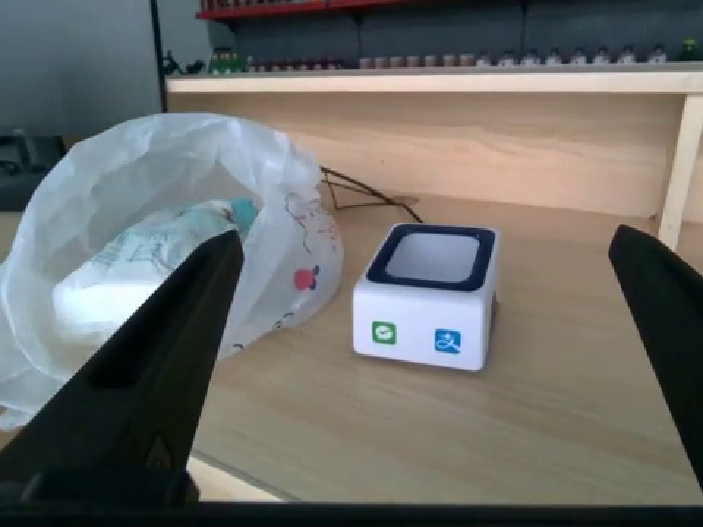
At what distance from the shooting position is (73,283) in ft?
1.258

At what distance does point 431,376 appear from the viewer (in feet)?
1.128

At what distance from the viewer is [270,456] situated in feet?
0.974

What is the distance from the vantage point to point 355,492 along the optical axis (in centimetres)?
26.7

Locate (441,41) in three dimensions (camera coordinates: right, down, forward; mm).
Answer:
(388, -957, 2044)

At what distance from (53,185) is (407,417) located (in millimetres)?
367

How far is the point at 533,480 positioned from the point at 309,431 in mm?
139

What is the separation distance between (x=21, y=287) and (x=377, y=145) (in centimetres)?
48.3

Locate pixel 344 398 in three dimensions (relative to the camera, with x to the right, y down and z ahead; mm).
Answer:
(-4, 94, 334)

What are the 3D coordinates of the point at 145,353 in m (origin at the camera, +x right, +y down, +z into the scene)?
(-0.035, 0.016, 0.086)

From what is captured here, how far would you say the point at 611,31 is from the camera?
1.709 m

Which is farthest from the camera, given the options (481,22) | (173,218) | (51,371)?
(481,22)

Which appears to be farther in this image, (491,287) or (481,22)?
(481,22)

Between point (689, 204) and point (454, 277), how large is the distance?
352mm

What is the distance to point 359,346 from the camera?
1.204 ft

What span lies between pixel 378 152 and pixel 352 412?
48.8 cm

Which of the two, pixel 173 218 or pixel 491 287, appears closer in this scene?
pixel 491 287

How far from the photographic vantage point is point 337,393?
0.340 meters

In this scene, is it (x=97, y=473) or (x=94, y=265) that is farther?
(x=94, y=265)

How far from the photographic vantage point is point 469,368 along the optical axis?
0.332 meters

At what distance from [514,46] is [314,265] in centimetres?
184.7

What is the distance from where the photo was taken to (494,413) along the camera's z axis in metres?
0.306

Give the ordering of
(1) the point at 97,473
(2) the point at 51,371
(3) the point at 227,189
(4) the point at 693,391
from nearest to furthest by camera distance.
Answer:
1. (1) the point at 97,473
2. (4) the point at 693,391
3. (2) the point at 51,371
4. (3) the point at 227,189
